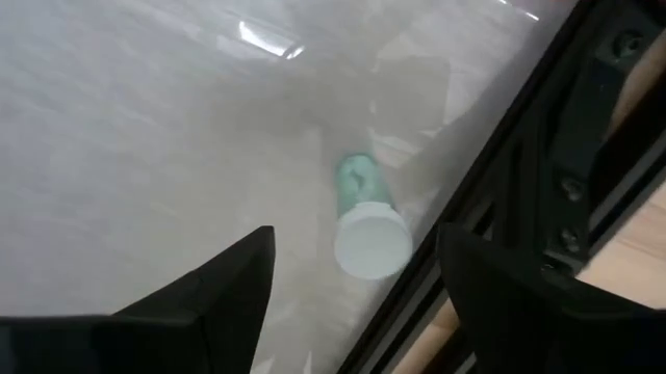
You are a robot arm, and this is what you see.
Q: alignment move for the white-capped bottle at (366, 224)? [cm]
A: Right: 0.0cm, up: 0.8cm
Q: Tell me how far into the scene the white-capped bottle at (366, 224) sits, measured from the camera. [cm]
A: Approx. 10.3cm
